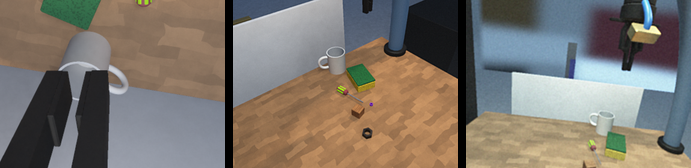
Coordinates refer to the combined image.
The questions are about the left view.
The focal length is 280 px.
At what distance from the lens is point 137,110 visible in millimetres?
879

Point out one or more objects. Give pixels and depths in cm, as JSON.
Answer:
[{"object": "mug", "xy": [92, 56], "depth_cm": 36.7}]

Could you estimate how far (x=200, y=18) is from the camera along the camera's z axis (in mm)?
384

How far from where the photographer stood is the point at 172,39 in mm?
409

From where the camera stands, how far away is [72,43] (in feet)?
1.30

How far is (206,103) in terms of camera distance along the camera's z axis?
95.5cm
